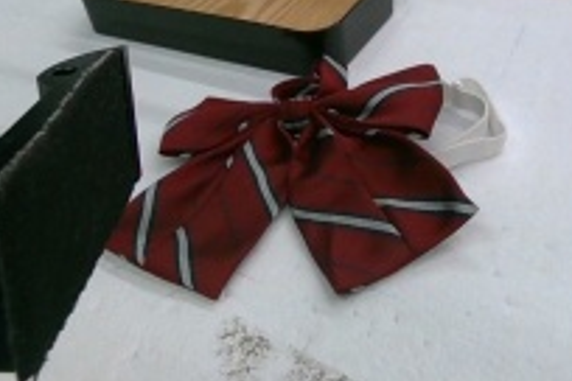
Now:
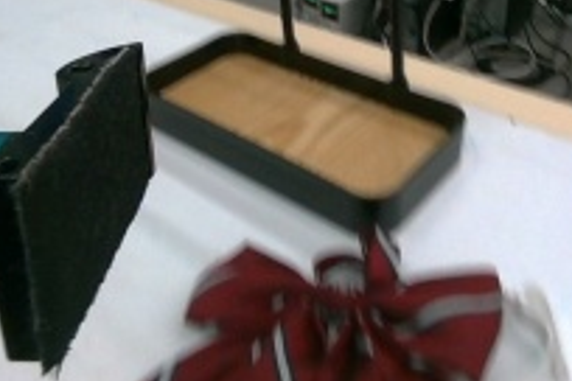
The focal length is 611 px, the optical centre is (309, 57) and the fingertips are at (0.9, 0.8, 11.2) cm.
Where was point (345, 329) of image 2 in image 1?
[306, 128]
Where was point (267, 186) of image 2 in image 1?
[223, 59]
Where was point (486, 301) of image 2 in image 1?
[427, 82]
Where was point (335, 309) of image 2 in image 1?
[295, 116]
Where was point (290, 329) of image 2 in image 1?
[258, 142]
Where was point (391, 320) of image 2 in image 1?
[346, 113]
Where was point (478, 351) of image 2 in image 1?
[425, 112]
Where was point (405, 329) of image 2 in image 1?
[359, 115]
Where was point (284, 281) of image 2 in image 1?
[247, 110]
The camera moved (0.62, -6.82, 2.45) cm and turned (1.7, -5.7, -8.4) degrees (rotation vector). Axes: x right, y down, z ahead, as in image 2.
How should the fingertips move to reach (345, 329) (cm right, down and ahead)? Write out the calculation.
Same point in image 1: (306, 128)
Lens distortion: small
Without the rotation = (306, 128) rotated by (-1.7, 5.7, 8.4) degrees = (355, 150)
Disparity in y = 150 − 329 = -179 px
Pixels from centre = 150 − 57 = 93 px
Depth = (focal length × move down − pixels from centre × move ahead) ÷ disparity = (611 × (-6.82) − 93 × 2.45) ÷ (-179) = (-4167.02 − 227.85) ÷ (-179) = -4394.87 ÷ (-179) = 24.6 cm
Right of the camera = (x − centre x) × depth ÷ focal length = (345 − 309) × 24.6 ÷ 611 = 1.4 cm
Down from the camera = (y − centre y) × depth ÷ focal length = (329 − 57) × 24.6 ÷ 611 = 11.0 cm
From the fingertips = (right, down, depth) − fingertips = (1.4, 11.0, 24.6) − (0.9, 0.8, 11.2) = (0.5, 10.2, 13.4) cm
If I closed now, would that point be between the fingertips? no
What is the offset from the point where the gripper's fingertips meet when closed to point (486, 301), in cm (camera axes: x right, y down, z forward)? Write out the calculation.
Same point in image 1: (427, 82)
Lens distortion: small
Without the rotation = (427, 82) rotated by (-1.7, 5.7, 8.4) degrees = (485, 123)
Disparity in y = 123 − 301 = -178 px
Pixels from centre = 123 − 57 = 66 px
Depth = (focal length × move down − pixels from centre × move ahead) ÷ disparity = (611 × (-6.82) − 66 × 2.45) ÷ (-178) = (-4167.02 − 161.7) ÷ (-178) = -4328.72 ÷ (-178) = 24.3 cm
Right of the camera = (x − centre x) × depth ÷ focal length = (486 − 309) × 24.3 ÷ 611 = 7.0 cm
Down from the camera = (y − centre y) × depth ÷ focal length = (301 − 57) × 24.3 ÷ 611 = 9.7 cm
From the fingertips = (right, down, depth) − fingertips = (7.0, 9.7, 24.3) − (0.9, 0.8, 11.2) = (6.1, 8.9, 13.1) cm
If I closed now, would that point be between the fingertips? no
